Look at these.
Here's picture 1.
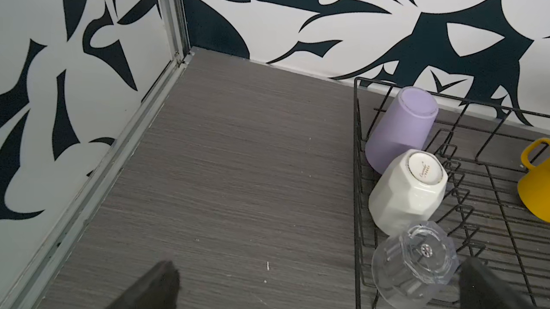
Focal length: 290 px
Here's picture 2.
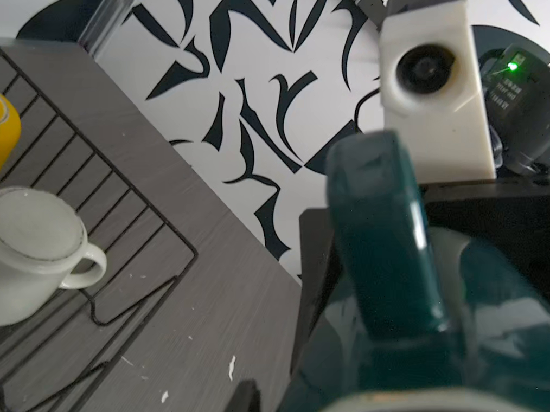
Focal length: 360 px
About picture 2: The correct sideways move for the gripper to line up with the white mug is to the left.
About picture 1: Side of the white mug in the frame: right.
